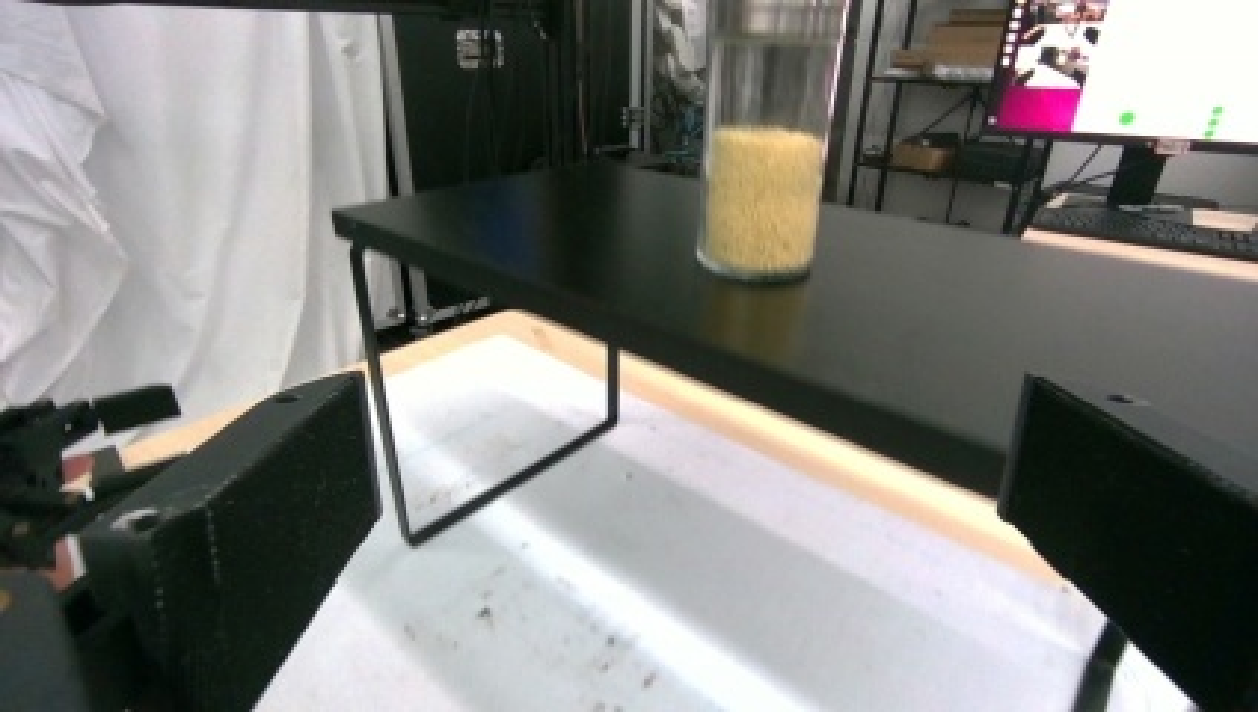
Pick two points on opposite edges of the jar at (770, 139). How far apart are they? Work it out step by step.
Physical size ≈ 4.2 cm
Endpoints: (706, 136), (825, 142)
Apparent size = √((825 − 706)² + (142 − 136)²) = 119 px
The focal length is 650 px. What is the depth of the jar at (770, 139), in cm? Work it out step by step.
Depth = focal length × physical size ÷ apparent size = 650 × 4.2 ÷ 119 = 22.9 cm
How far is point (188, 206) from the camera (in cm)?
149.9
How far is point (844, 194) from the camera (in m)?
3.16
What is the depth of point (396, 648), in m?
0.35
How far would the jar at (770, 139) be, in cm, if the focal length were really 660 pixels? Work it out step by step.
Depth = focal length × physical size ÷ apparent size = 660 × 4.2 ÷ 119 = 23.3 cm
